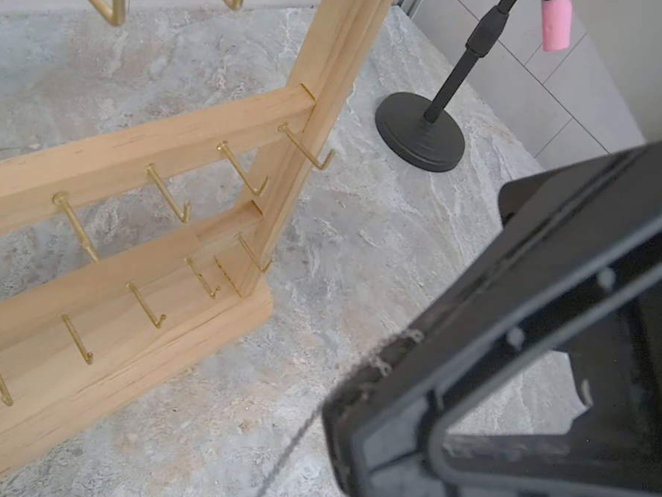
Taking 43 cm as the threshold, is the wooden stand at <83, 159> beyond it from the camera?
nope
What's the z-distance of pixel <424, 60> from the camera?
71.9 cm
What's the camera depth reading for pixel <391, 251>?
49.1 cm
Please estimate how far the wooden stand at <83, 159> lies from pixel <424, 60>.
61.6 cm
